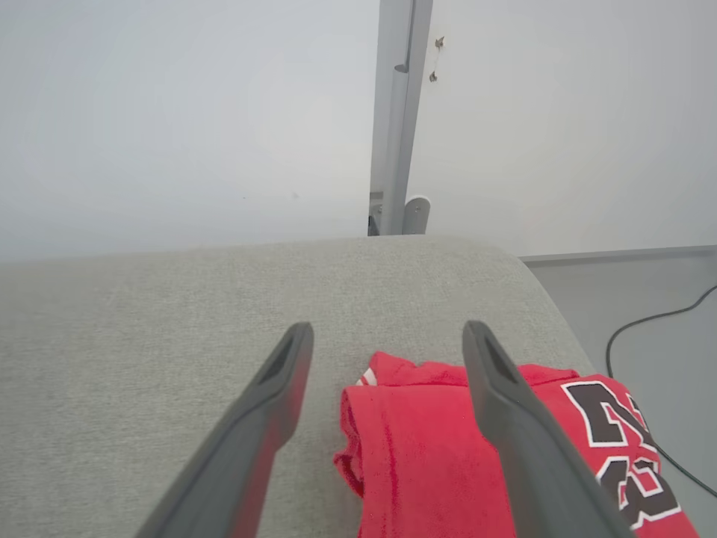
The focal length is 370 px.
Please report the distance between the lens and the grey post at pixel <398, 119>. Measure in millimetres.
522
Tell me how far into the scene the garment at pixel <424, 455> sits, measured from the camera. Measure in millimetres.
191
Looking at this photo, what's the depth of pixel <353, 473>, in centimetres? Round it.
20
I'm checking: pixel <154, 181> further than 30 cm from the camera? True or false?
true
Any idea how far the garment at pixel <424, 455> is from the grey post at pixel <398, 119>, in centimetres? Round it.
46
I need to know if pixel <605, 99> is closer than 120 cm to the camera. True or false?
true
